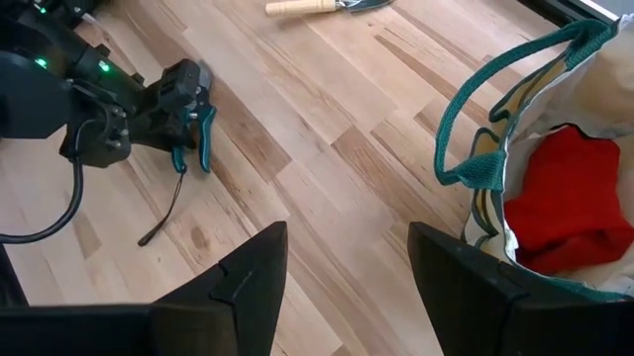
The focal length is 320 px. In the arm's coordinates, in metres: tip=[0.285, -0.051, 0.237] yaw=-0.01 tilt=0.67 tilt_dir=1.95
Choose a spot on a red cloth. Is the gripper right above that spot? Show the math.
Red cloth: at (565, 208)
Going straight down, the gripper lands at: (401, 251)
Gap right in the image ≈ 0.137 m
Gap up in the image ≈ 0.032 m
Image right, in the arm's axes = (cos(yaw), sin(yaw)) = (cos(-0.01), sin(-0.01)) = (1.000, -0.010)
Image up, in the arm's axes = (-sin(yaw), cos(yaw)) = (0.010, 1.000)
Move = gap right * image right + gap up * image up = 0.137 * (1.000, -0.010) + 0.032 * (0.010, 1.000) = (0.137, 0.031) m
New position = tip + move = (0.285, -0.051) + (0.137, 0.031) = (0.422, -0.020) m
Distance to move = sqrt(0.137^2 + 0.031^2) = 0.140 m
Lined up (within 0.02 m)? 0.140 >= 0.02, so no
